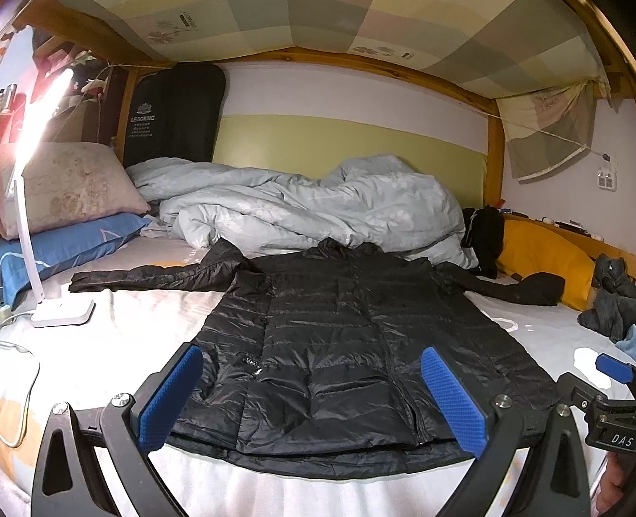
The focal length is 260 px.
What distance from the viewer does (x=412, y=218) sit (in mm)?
815

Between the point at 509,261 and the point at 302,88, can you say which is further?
the point at 302,88

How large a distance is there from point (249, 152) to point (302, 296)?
888 mm

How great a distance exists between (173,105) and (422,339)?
133.6 centimetres

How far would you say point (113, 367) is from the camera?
0.23 m

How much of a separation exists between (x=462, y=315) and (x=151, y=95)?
1.51 m

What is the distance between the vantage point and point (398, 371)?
301 millimetres

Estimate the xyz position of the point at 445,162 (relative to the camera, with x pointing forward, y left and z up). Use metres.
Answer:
(1.188, -0.681, 0.517)

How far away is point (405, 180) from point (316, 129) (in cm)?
52.6

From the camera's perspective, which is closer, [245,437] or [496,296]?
[245,437]

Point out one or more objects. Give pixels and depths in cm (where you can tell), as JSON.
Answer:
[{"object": "black puffer jacket", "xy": [353, 350], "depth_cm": 32.9}, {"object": "black garment bag", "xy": [173, 115], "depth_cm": 95.2}, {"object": "desk lamp", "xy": [26, 242]}, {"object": "pink pillow", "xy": [68, 186]}, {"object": "blue pillow", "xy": [68, 245]}]

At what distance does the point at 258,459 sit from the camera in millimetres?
168

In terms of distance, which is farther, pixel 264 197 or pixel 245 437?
pixel 264 197

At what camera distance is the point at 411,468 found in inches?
6.44

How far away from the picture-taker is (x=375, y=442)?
0.574 feet

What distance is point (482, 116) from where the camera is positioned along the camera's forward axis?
1.12 m

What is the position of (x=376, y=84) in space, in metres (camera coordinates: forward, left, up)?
(1.056, -0.299, 0.873)

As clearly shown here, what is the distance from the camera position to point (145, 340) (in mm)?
296
